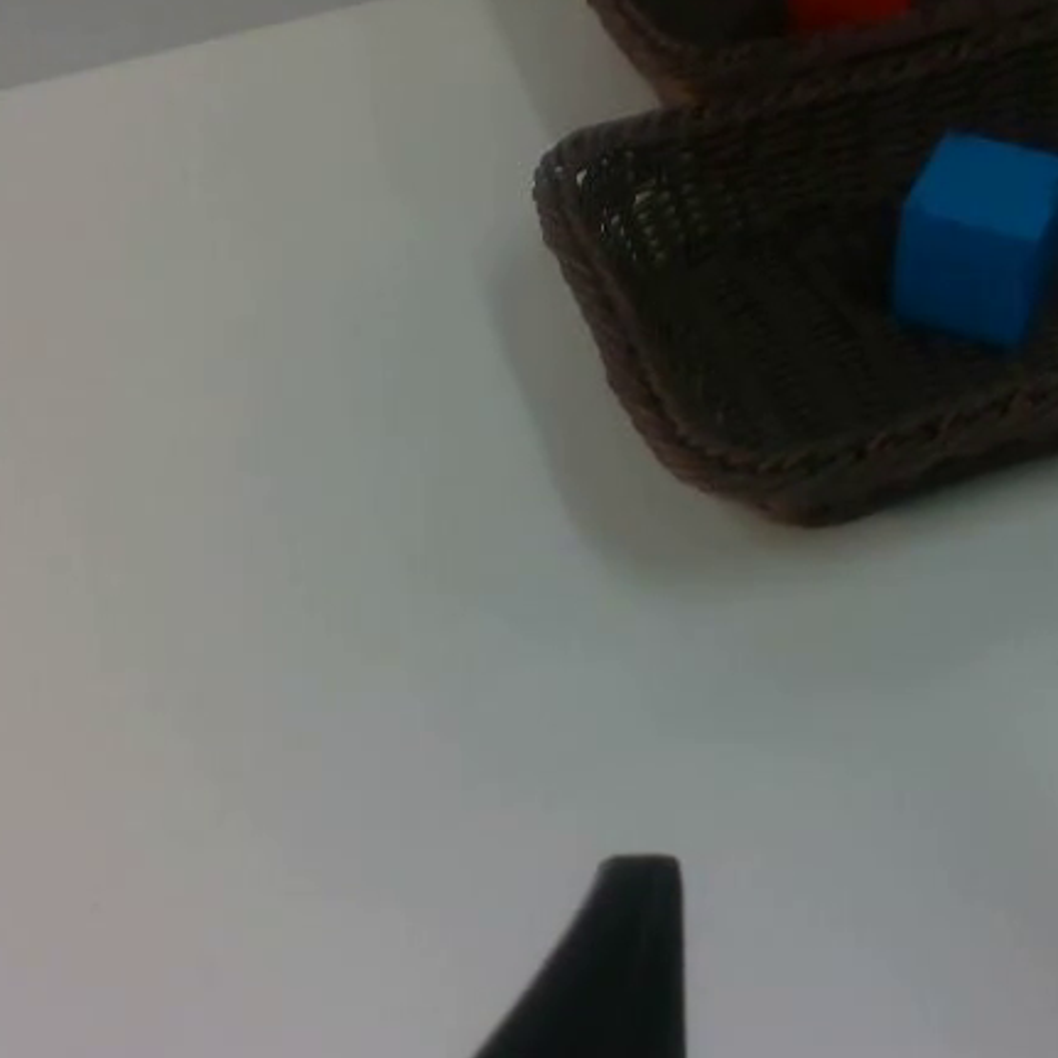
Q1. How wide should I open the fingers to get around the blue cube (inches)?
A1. 2.2 inches.

